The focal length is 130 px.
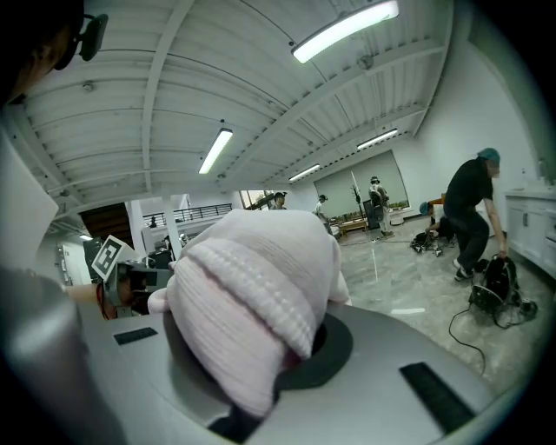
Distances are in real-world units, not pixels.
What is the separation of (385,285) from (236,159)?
11.861 feet

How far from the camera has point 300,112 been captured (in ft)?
5.300

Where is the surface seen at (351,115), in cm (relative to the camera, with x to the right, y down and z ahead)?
(161.8, -233.9, 202.5)

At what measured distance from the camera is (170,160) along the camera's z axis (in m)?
1.913

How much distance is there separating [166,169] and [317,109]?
297.8 cm

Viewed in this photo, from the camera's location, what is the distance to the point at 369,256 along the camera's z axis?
7.294 ft

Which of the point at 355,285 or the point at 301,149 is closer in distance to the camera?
the point at 355,285

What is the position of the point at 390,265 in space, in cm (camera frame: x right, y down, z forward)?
(183.9, 62.8, 162.6)

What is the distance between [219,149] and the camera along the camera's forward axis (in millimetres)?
1832

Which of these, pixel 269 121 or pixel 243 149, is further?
pixel 243 149

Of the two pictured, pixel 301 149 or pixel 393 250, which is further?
pixel 301 149

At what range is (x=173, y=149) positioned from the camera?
1.718 metres

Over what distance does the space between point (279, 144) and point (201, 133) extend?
1691 millimetres

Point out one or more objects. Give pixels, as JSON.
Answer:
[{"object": "ribbed cloth", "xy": [247, 304]}]

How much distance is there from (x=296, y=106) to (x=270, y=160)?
1797mm

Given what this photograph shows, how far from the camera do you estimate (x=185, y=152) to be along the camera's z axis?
6.317 feet

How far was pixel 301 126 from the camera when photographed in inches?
87.54

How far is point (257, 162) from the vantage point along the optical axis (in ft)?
10.797
